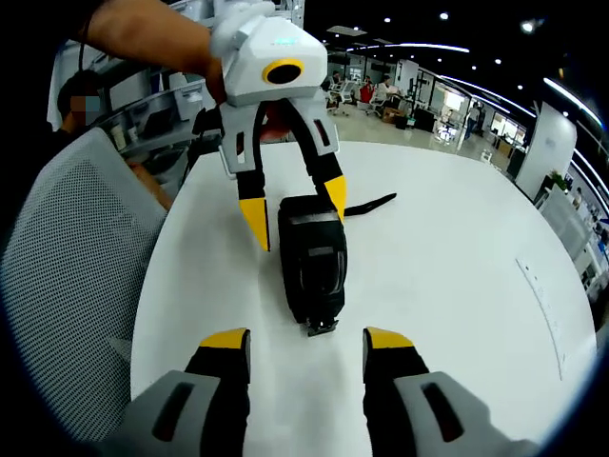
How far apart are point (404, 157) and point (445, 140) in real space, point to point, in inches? ~184.8 inches
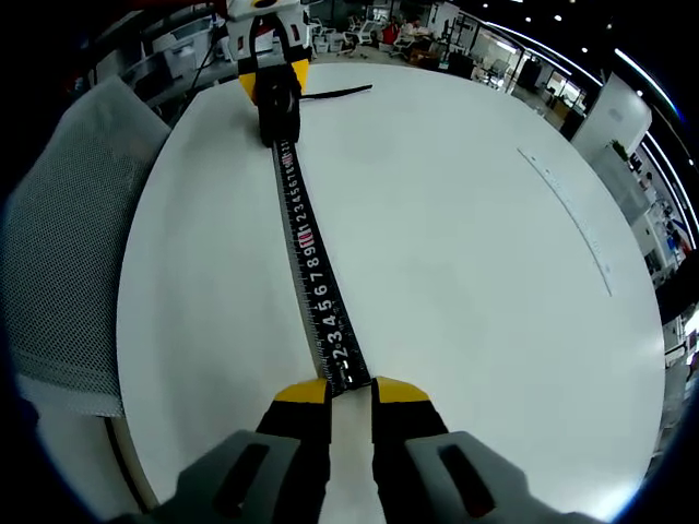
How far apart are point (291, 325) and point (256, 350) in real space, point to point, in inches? ~1.1 inches
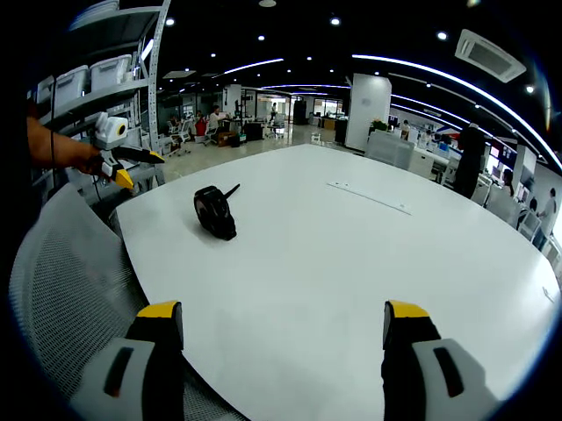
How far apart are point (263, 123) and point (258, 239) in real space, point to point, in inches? ~212.0 inches
